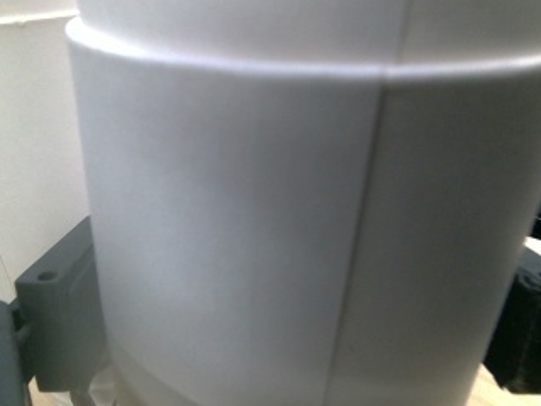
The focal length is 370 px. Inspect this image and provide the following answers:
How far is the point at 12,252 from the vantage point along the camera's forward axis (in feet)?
0.393

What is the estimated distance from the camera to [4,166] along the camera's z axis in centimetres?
10.7

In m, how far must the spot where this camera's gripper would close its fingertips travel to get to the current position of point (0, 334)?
0.073

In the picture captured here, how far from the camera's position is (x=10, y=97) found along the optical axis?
0.100 metres

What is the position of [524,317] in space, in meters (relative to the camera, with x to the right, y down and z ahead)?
(0.046, 0.021, 0.070)

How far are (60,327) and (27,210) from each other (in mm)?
68

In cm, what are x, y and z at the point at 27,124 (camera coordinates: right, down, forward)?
(-7.2, -2.4, 10.4)

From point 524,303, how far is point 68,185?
0.123 meters

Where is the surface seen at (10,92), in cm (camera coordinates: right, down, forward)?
(-7.5, -3.2, 10.0)

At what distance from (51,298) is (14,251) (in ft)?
0.250

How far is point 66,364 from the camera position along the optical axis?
66 mm

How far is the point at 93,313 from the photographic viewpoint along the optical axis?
7.2 centimetres

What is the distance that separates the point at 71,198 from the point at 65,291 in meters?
0.064

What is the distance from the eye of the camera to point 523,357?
71 millimetres

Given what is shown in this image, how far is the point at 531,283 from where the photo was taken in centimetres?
6.9

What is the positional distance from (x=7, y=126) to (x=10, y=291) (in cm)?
5.8

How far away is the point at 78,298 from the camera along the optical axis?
67 millimetres

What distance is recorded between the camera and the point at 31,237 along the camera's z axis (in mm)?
118
